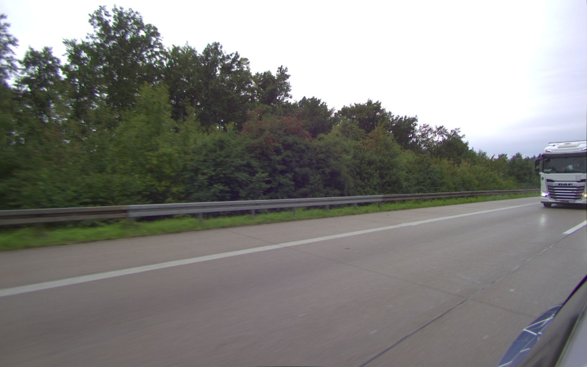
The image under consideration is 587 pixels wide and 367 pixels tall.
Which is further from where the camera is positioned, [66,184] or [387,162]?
[387,162]

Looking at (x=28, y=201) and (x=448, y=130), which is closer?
(x=28, y=201)

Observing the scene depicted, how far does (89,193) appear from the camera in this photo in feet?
34.5

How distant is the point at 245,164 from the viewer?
14.9 meters

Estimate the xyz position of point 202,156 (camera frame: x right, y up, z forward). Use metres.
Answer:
(-3.88, 1.00, 13.46)

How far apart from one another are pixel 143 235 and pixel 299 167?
10686mm

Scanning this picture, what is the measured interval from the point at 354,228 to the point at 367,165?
12.0 m

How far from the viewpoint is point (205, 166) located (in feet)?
44.0

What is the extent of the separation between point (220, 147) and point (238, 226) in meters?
5.44

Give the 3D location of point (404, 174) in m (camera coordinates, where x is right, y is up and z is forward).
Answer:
(8.86, 0.39, 23.41)

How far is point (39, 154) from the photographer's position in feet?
34.5

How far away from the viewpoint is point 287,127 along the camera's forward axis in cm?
1753

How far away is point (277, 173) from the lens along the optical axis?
1823 cm

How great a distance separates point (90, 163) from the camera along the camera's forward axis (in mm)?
12148

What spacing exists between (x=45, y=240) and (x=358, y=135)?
4247cm

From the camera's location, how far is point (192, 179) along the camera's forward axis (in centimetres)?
1321

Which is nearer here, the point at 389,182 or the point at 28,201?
the point at 28,201

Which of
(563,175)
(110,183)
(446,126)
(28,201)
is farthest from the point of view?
(446,126)

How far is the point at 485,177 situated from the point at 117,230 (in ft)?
119

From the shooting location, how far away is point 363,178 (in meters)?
20.5

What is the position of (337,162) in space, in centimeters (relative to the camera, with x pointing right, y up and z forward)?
(290, 101, 1833)

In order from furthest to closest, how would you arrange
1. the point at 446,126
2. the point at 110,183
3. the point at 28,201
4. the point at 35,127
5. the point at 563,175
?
the point at 446,126 → the point at 563,175 → the point at 35,127 → the point at 110,183 → the point at 28,201

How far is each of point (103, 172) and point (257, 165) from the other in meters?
6.90
